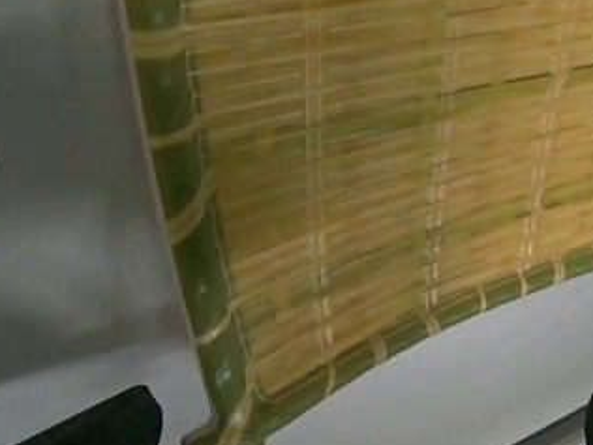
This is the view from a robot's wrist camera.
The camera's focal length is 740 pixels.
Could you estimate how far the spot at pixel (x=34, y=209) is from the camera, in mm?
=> 138 millimetres
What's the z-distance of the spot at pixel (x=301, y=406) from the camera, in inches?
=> 6.5 inches
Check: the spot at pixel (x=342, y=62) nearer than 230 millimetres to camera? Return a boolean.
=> True
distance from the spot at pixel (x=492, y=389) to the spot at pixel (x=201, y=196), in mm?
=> 151 millimetres
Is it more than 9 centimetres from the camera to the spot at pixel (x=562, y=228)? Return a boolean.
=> True
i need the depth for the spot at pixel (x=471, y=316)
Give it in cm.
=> 19.9 centimetres
